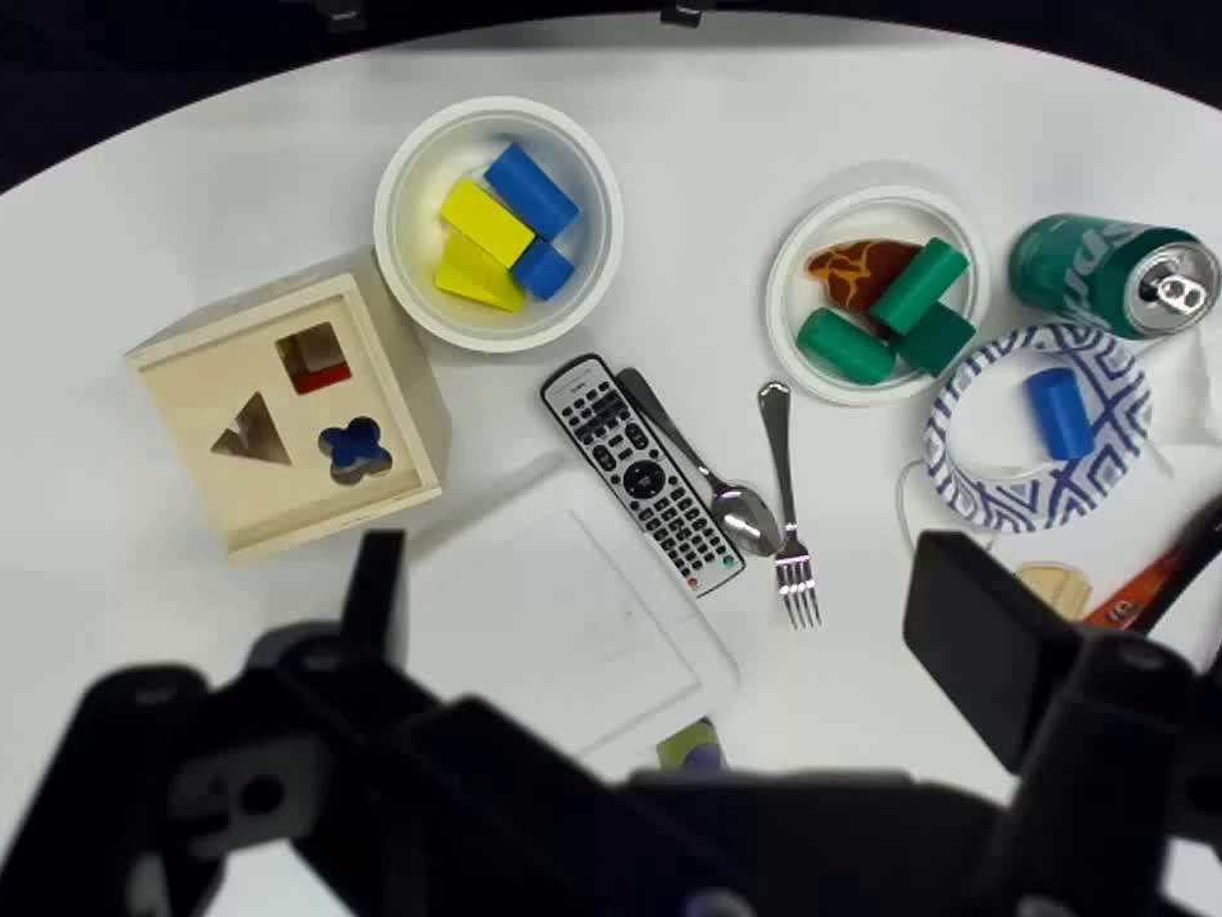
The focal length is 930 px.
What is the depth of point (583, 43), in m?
0.596
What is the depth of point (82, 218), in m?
0.631
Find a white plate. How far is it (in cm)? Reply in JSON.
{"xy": [887, 212], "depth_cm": 62.7}
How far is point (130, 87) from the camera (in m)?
1.398
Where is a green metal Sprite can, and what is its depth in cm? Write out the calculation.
Position in the image: (1125, 275)
Edges: (1011, 262), (1217, 293)
Apparent size = sqrt((1217 - 1011)^2 + (293 - 262)^2) = 208 px
Actual size ≈ 12.3 cm
Distance from the camera = focal length * actual size / apparent size = 930 * 12.3 / 208 = 55.0 cm
